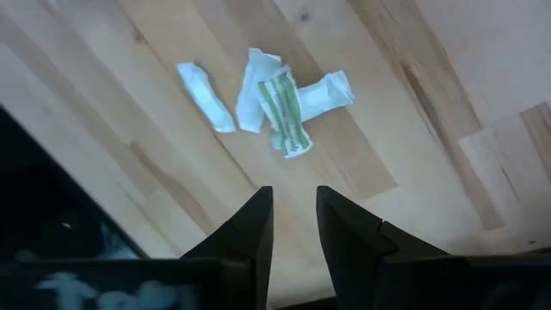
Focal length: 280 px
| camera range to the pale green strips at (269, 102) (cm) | 17.9 |
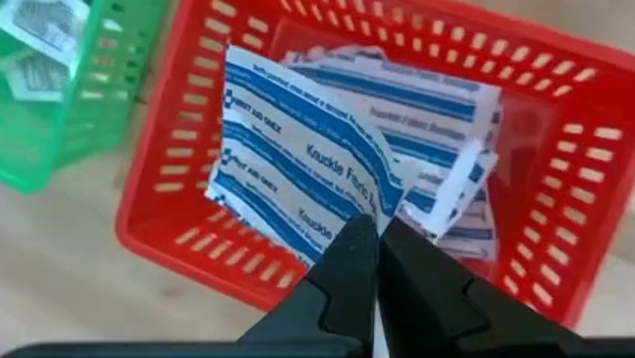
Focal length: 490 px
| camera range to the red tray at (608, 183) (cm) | 14.4 |
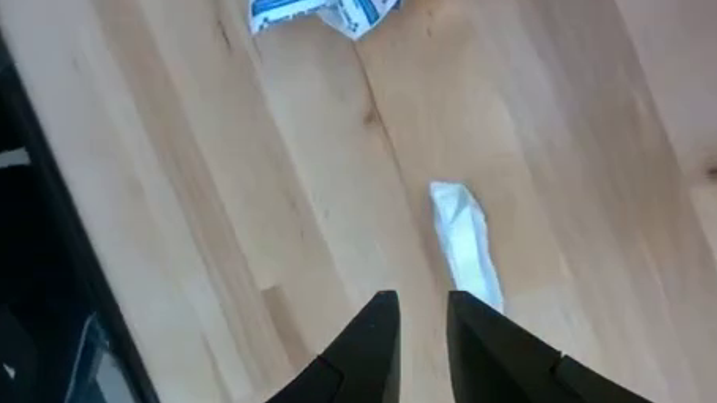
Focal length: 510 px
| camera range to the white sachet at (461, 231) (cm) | 18.7 |
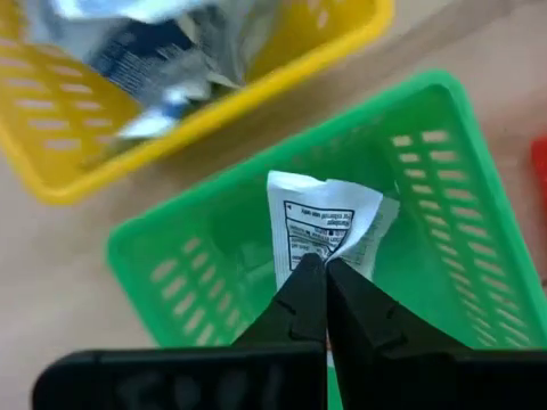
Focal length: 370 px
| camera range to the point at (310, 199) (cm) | 10.8 |
